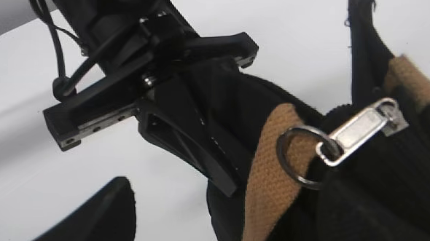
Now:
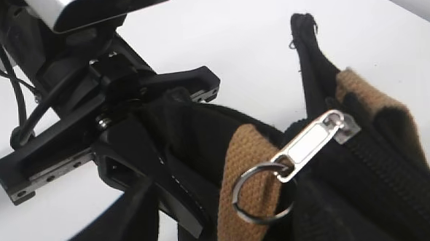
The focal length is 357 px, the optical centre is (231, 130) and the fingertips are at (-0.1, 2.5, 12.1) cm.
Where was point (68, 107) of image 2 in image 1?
[116, 62]
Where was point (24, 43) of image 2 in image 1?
out of view
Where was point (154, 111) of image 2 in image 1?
[198, 74]
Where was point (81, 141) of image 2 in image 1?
[125, 96]
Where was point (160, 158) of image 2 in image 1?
[201, 119]
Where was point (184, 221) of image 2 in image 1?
[216, 179]
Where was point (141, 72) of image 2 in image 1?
[188, 34]
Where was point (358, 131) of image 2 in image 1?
[406, 126]
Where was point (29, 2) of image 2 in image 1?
out of view
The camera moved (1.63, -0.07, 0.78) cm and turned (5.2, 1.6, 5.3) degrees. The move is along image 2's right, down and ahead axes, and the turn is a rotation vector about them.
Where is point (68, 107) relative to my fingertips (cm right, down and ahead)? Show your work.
In image 1: (116, 62)
Lens distortion: small
With the camera's turn undone = (116, 62) rotated by (-5.2, -1.6, -5.3) degrees = (102, 106)
Parallax in x = 102 − 68 = 34 px
Pixels from centre = 102 − 231 = -129 px
Depth = (focal length × move right − pixels from centre × move ahead) ÷ parallax = (357 × 1.63 − (-129) × 0.78) ÷ 34 = (581.91 − (-100.62)) ÷ 34 = 682.53 ÷ 34 = 20.1 cm
Right of the camera = (x − centre x) × depth ÷ focal length = (68 − 231) × 20.1 ÷ 357 = -9.2 cm
Down from the camera = (y − centre y) × depth ÷ focal length = (107 − 130) × 20.1 ÷ 357 = -1.3 cm
Offset = (right, down, depth) − fingertips = (-9.2, -1.3, 20.1) − (-0.1, 2.5, 12.1) = (-9.1, -3.8, 8.0) cm
Between the fingers? no
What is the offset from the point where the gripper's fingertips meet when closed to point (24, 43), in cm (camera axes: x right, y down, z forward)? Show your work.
In image 1: out of view, so can't triangulate
Depth by eye ≈ 22.3 cm
Right of the camera = (x − centre x) × depth ÷ focal length = (24 − 231) × 22.3 ÷ 357 = -12.9 cm
Down from the camera = (y − centre y) × depth ÷ focal length = (43 − 130) × 22.3 ÷ 357 = -5.4 cm
Offset = (right, down, depth) − fingertips = (-12.9, -5.4, 22.3) − (-0.1, 2.5, 12.1) = (-12.8, -7.9, 10.2) cm
Between the fingers? no
